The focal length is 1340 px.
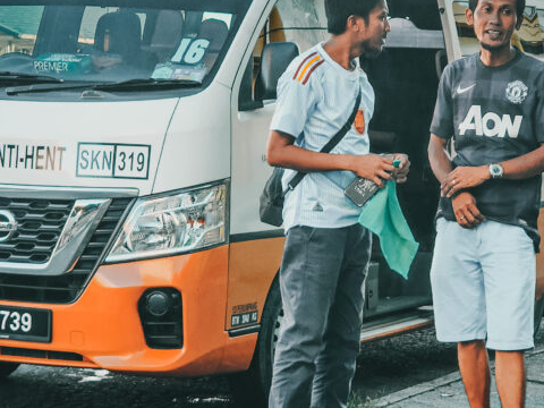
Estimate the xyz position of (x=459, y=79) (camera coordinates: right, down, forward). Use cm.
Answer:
(67, -45, 478)

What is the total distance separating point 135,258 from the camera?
546 centimetres

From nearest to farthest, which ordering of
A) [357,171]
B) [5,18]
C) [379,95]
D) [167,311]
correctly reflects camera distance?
[357,171] → [167,311] → [5,18] → [379,95]

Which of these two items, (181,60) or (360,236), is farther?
(181,60)

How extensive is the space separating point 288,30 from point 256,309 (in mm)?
1347

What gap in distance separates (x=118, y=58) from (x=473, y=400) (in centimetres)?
231

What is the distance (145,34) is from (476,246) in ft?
6.88

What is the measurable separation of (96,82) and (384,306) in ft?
6.90

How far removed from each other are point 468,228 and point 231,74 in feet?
4.99

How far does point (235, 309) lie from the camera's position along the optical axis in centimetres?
570

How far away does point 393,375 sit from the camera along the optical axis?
7343 millimetres

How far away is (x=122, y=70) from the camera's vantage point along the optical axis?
5930mm

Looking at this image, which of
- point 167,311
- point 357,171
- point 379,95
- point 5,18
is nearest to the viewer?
point 357,171

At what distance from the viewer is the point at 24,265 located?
553 centimetres

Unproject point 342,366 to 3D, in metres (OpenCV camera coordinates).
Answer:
(0.26, 0.59, 4.87)

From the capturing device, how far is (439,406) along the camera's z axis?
5.84 meters

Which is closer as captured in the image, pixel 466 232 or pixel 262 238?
pixel 466 232

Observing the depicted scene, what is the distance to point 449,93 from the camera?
4.84 m

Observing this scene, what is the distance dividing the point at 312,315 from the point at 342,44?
957 mm

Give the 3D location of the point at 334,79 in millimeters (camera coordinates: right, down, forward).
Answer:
(220, -434, 4668)

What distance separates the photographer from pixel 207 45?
5936 millimetres

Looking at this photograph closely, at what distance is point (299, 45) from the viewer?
6289 mm

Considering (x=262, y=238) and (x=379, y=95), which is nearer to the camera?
(x=262, y=238)
